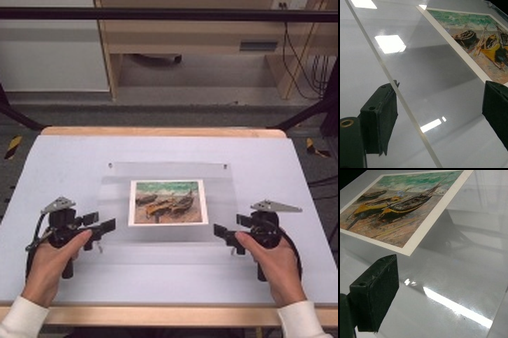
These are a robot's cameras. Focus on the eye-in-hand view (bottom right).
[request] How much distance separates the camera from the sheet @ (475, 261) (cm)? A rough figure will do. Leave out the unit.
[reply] 16
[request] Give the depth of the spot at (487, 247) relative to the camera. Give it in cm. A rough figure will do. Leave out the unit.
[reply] 17
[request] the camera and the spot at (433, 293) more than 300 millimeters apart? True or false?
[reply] false
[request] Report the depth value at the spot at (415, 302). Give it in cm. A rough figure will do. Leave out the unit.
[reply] 17
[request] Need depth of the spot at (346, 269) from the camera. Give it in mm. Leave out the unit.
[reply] 257
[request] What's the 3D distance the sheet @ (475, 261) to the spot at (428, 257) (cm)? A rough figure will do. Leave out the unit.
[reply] 6
